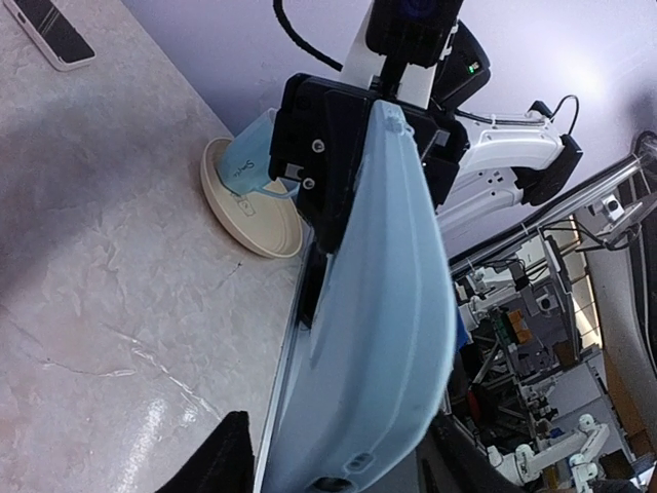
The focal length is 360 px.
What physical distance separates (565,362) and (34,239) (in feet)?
13.656

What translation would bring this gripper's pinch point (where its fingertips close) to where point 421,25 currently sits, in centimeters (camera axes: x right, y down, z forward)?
(3.8, -14.5, 3.7)

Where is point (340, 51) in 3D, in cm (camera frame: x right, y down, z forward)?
(1.9, -34.5, 57.9)

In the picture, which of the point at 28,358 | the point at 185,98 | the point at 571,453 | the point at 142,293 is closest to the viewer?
the point at 28,358

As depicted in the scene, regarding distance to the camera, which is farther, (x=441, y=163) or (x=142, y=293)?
(x=142, y=293)

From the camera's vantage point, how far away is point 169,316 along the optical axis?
0.989 feet

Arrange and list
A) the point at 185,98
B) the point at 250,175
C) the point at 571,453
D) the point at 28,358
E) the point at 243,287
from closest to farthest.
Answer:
the point at 28,358 → the point at 243,287 → the point at 250,175 → the point at 185,98 → the point at 571,453

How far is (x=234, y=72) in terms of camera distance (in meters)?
0.610

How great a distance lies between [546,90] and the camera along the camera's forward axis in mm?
575

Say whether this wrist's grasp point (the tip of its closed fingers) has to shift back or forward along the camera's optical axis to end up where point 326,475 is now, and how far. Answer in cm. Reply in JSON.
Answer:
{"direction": "back", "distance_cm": 4.2}

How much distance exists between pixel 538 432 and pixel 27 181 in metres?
3.702

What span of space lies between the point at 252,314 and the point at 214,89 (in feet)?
1.507

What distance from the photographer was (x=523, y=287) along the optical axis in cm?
78.6

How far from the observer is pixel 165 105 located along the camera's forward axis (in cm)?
45.6

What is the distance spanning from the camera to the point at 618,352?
3.602 meters

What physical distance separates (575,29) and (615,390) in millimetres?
4883

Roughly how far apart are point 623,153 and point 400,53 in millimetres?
796

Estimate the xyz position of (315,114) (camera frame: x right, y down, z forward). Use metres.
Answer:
(-0.007, -0.066, 0.172)

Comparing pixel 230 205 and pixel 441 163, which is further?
pixel 230 205

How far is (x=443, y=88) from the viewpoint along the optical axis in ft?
0.787

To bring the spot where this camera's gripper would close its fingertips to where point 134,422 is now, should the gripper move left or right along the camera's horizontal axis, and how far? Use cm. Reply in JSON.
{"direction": "left", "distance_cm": 14.4}

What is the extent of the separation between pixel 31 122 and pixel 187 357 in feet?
0.875

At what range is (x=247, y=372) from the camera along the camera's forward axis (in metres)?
0.350

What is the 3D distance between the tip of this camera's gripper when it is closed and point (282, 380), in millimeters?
317

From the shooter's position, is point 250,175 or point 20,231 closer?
point 20,231

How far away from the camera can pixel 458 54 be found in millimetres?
226

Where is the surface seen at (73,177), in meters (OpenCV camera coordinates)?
(-0.234, -0.064, 0.270)
